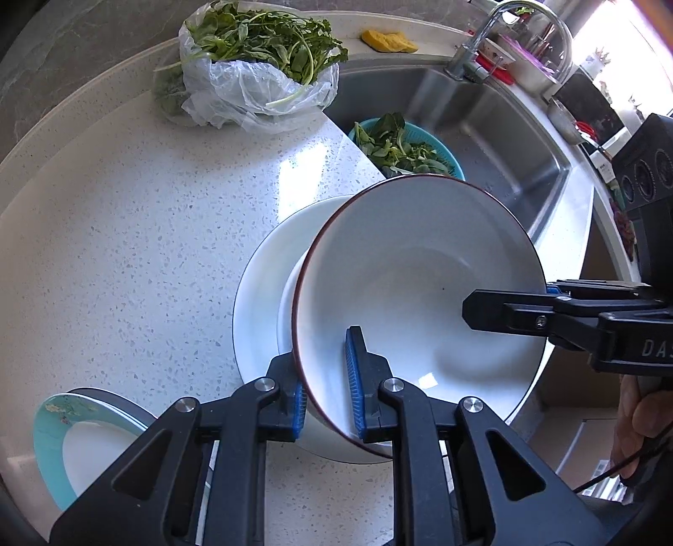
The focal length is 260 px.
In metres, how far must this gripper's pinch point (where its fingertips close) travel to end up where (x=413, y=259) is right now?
0.062

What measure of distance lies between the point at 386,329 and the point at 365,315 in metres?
0.015

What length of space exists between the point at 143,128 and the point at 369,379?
36.8cm

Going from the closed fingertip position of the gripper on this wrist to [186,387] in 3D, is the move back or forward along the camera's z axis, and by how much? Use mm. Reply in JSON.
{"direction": "forward", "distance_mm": 44}

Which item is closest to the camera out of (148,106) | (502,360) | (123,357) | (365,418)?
(365,418)

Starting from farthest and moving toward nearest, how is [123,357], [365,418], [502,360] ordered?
1. [123,357]
2. [502,360]
3. [365,418]

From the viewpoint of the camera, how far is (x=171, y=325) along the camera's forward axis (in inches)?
7.36

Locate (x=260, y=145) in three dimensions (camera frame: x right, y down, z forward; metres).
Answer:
(-0.076, -0.137, 0.257)

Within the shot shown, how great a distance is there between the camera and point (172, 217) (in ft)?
0.700

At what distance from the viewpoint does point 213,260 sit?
209 mm

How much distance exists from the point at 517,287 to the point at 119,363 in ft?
1.011

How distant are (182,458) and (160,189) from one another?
257 mm

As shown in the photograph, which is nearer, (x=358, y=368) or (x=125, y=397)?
(x=358, y=368)

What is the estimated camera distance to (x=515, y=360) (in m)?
0.116

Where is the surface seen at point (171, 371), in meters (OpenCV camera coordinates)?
(-0.131, 0.085, 0.175)

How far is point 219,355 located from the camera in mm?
189

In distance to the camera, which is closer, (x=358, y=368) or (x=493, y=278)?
(x=358, y=368)

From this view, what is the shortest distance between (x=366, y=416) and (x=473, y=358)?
96mm

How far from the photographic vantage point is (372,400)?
0.236 feet

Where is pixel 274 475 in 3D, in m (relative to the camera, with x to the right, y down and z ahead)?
(-0.046, 0.176, 0.166)

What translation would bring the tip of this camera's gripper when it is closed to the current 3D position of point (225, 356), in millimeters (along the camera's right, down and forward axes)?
(-83, 36, 59)

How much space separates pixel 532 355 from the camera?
10.9 centimetres

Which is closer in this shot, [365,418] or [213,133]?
[365,418]

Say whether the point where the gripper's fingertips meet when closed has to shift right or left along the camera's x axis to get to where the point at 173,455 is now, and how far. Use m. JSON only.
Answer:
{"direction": "left", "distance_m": 0.039}

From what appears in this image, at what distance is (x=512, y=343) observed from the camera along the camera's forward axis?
12.0cm

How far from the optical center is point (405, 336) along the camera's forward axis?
5.36 inches

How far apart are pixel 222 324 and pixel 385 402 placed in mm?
163
